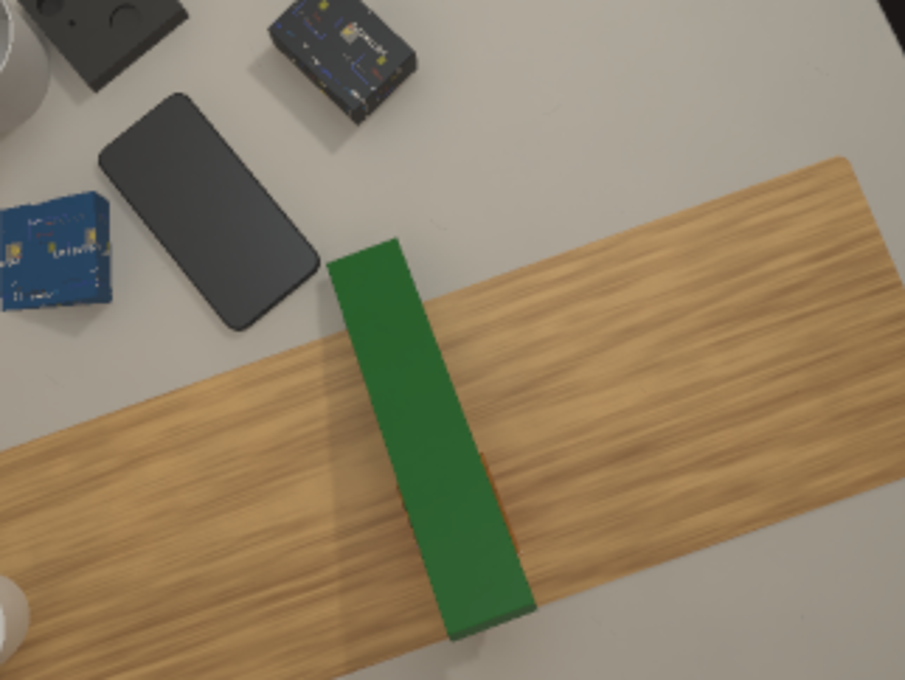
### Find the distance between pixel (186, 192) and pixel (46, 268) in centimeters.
10.3

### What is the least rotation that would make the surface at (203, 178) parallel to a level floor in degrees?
0

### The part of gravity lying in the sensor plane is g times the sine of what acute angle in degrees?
5

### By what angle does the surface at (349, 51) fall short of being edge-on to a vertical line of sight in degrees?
90

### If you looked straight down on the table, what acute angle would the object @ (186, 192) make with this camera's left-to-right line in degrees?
50

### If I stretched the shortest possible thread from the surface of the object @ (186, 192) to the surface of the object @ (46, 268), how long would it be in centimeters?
1.0

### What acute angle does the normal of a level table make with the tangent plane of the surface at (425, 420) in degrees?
66

